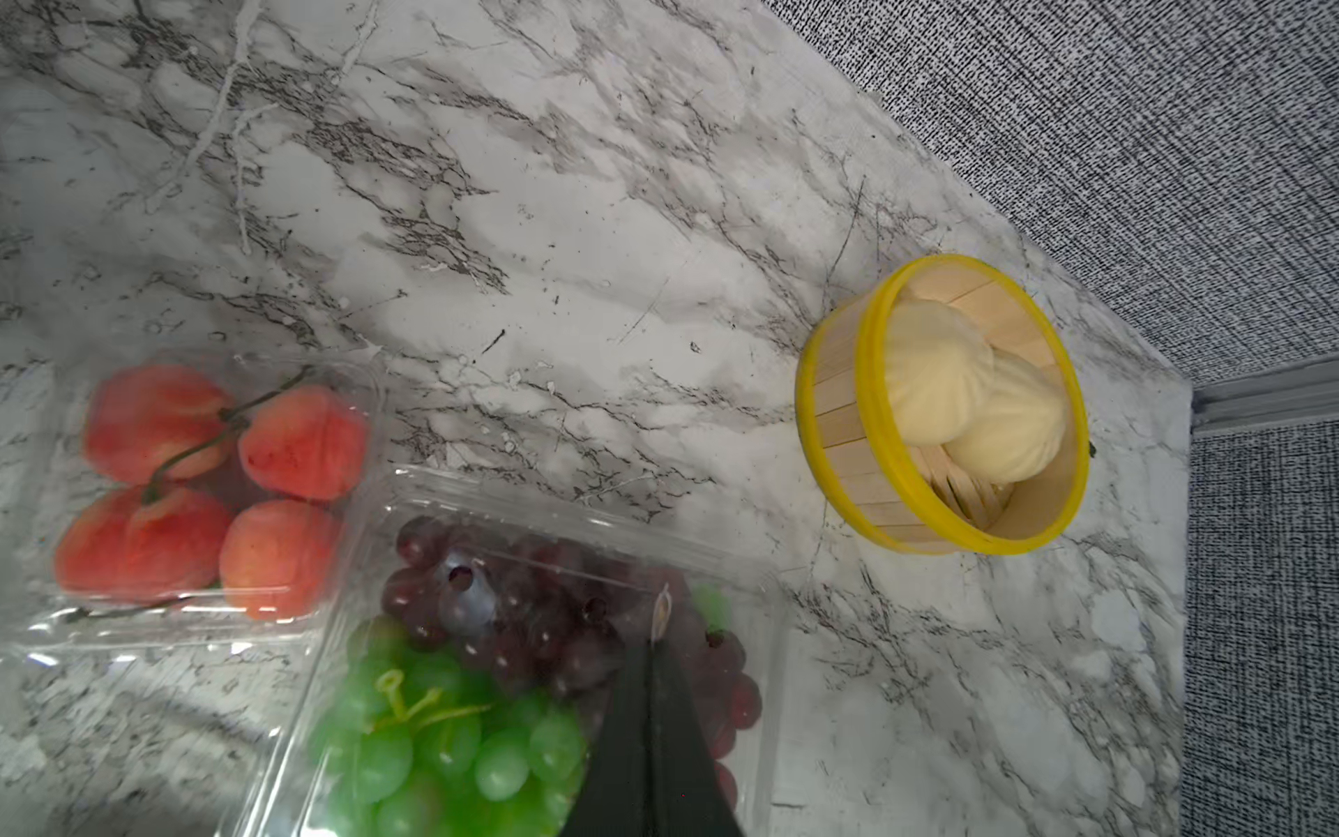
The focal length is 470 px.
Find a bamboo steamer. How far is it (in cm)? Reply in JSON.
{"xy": [899, 489], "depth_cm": 24.1}
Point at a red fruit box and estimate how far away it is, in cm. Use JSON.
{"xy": [183, 518], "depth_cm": 16.3}
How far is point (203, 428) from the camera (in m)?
0.17
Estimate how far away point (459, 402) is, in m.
0.24
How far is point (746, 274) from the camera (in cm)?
31.4
